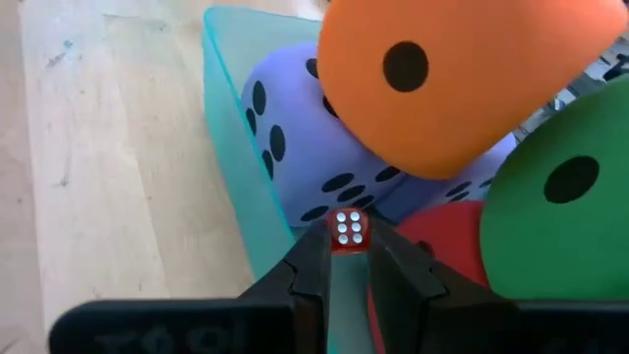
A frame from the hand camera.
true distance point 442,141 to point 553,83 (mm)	36
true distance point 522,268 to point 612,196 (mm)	33
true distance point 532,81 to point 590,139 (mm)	25
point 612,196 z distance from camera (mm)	85
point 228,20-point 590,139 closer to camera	point 590,139
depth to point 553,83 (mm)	94
